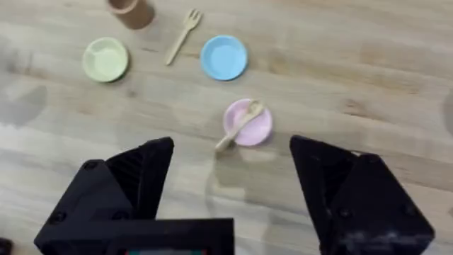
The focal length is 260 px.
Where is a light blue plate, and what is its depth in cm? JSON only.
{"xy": [224, 52], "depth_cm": 44.7}
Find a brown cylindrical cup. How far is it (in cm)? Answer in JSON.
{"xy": [132, 10], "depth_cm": 41.3}
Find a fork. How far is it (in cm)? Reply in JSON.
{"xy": [192, 18], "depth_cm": 45.6}
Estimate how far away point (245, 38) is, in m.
0.452
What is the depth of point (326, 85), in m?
0.438
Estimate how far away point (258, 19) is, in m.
0.454
